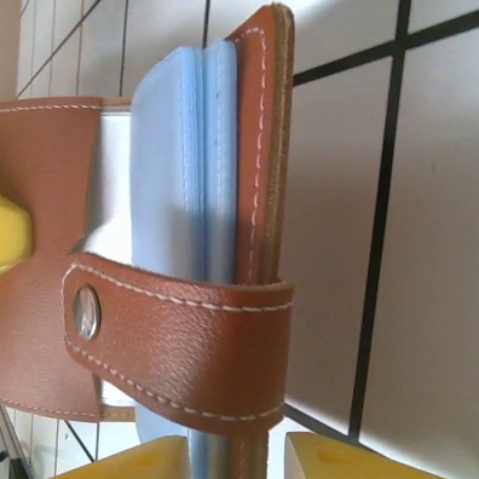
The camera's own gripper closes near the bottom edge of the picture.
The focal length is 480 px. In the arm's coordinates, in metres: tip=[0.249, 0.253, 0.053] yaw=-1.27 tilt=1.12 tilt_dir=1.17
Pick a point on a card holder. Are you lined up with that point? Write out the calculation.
Card holder: pixel (179, 338)
Where the gripper would land, going straight down: (237, 458)
Gap right in the image: about 0.009 m (measured in the arm's xy plane; from this camera angle, the point appears left of the landing spot)
Gap up in the image: about 0.022 m
Image right, in the arm's axes = (cos(yaw), sin(yaw)) = (cos(-1.27), sin(-1.27)) = (0.296, -0.955)
Image up, in the arm's axes = (-sin(yaw), cos(yaw)) = (0.955, 0.296)
Move = gap right * image right + gap up * image up = 0.009 * (0.296, -0.955) + 0.022 * (0.955, 0.296) = (0.024, -0.002) m
New position = tip + move = (0.249, 0.253) + (0.024, -0.002) = (0.273, 0.251) m
Length of the move = sqrt(0.024^2 + (-0.002)^2) = 0.024 m
Lined up (within 0.02 m)? 0.024 >= 0.02, so no
